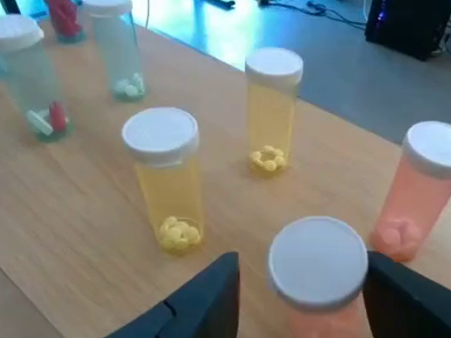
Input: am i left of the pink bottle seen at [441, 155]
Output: yep
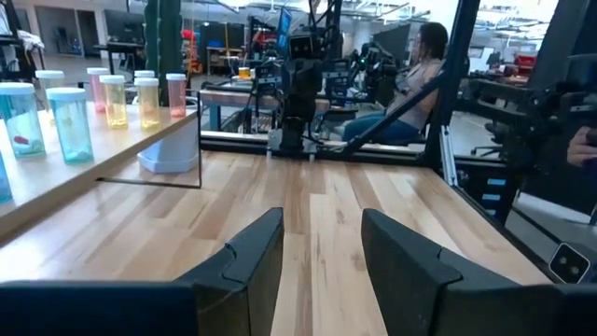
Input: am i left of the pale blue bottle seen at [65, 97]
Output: nope
